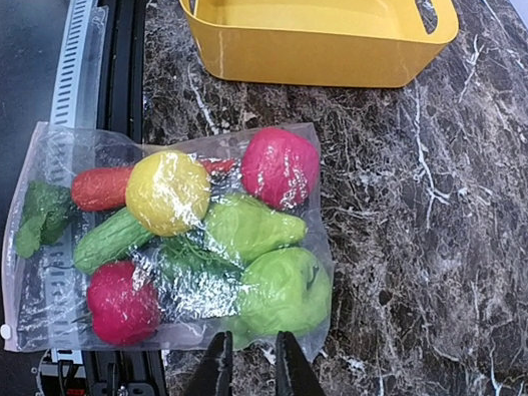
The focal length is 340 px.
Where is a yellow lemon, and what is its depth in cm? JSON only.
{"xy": [169, 186], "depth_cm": 27.7}
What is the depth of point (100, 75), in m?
0.41
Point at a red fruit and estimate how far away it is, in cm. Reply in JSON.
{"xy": [120, 299], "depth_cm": 25.5}
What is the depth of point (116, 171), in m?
0.33
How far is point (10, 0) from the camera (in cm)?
46.2
